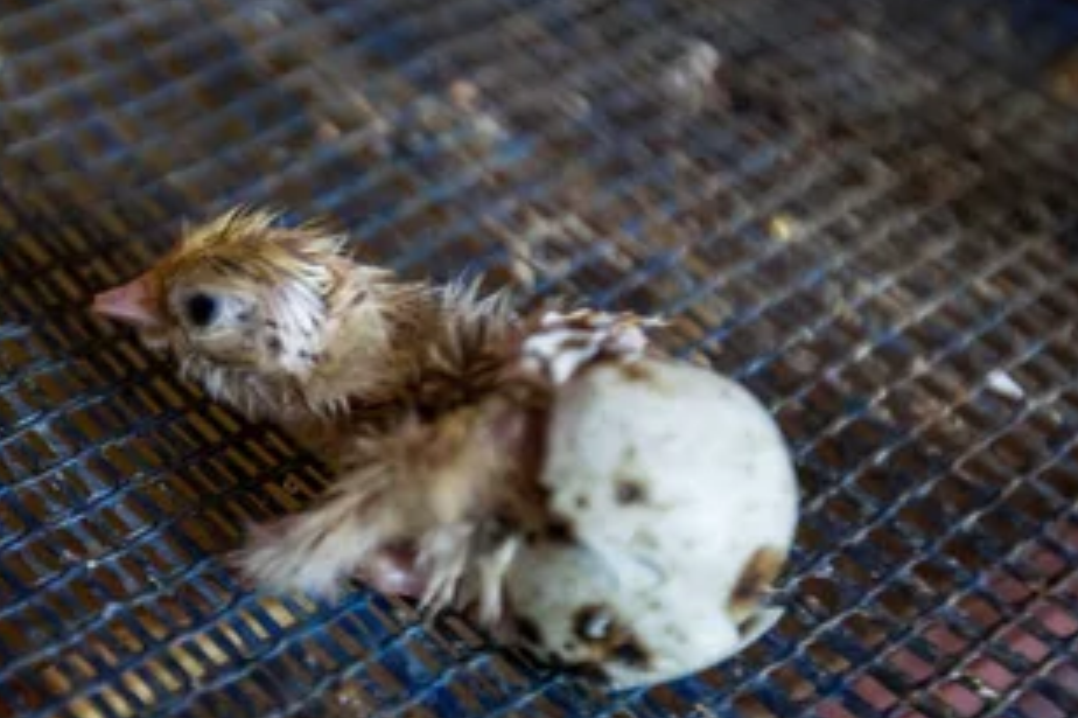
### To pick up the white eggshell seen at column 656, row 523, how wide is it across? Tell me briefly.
Close to 1.0 inches.

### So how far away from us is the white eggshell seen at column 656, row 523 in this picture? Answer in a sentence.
It's roughly 9.0 inches from the lens.

